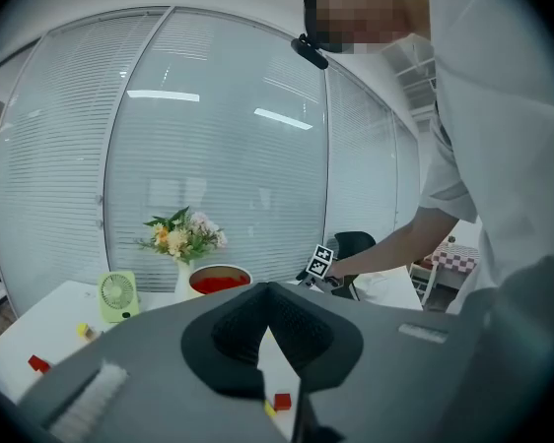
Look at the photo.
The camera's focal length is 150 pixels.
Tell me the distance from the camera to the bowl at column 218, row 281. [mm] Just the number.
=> 453
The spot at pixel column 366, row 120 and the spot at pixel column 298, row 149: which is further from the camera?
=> spot at pixel column 366, row 120
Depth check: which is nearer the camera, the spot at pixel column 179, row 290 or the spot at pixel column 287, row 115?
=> spot at pixel column 179, row 290
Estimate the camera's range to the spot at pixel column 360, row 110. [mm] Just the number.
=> 970
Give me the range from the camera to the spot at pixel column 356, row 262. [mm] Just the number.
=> 436
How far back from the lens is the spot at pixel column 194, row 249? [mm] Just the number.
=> 395
